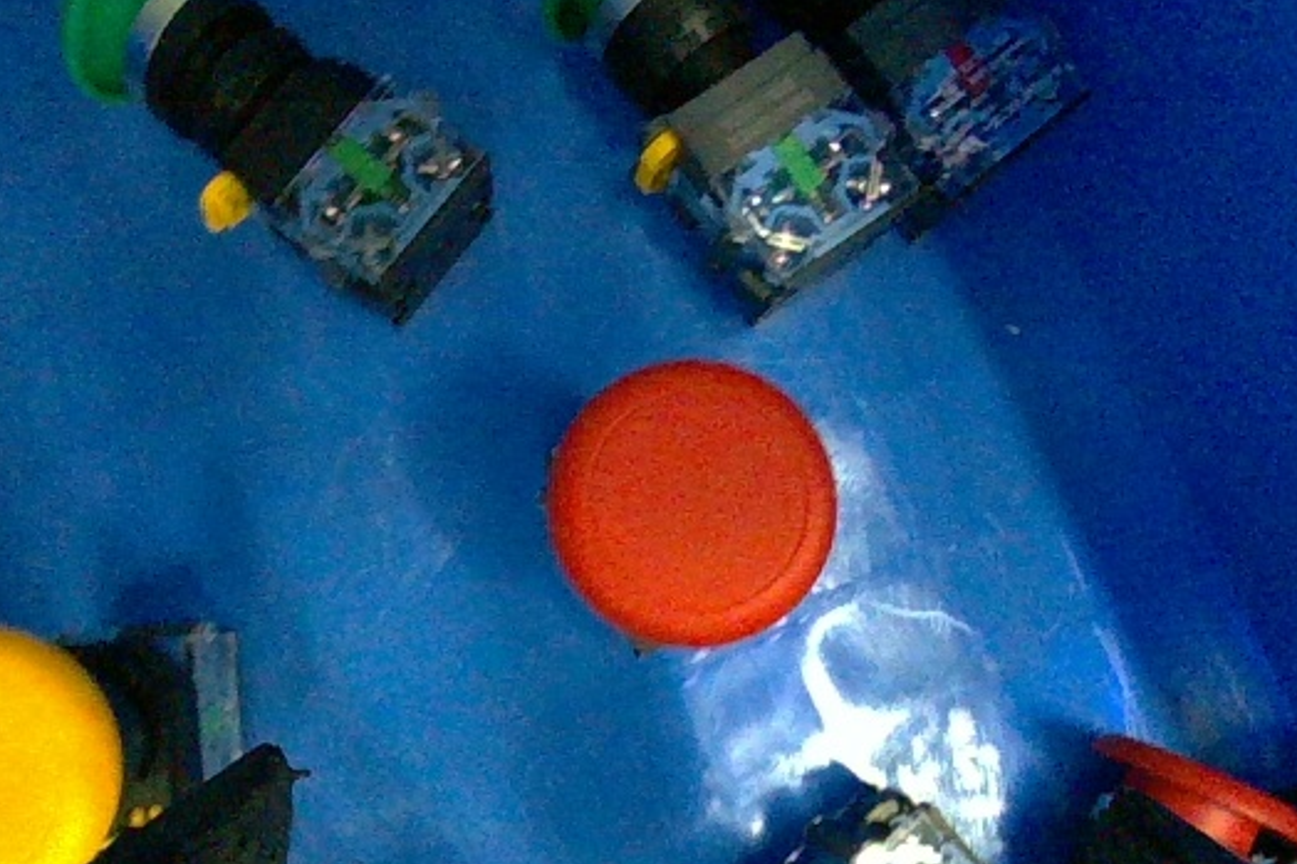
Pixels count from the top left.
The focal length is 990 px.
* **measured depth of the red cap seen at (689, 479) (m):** 0.121
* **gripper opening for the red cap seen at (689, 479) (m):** 0.036
